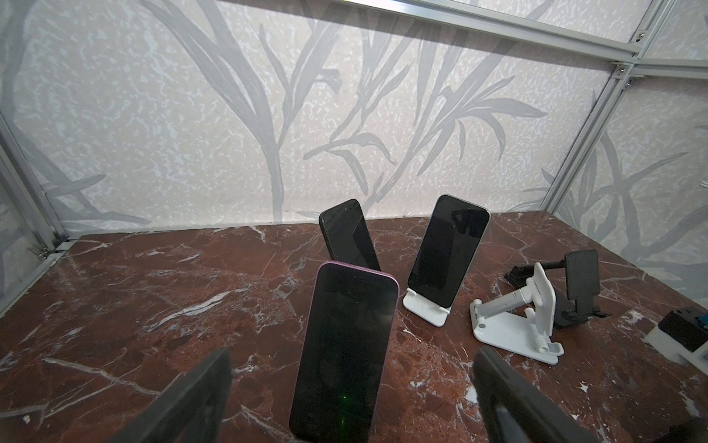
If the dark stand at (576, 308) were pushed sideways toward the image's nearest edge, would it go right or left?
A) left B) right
B) right
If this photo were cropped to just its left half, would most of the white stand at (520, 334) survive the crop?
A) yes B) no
B) no
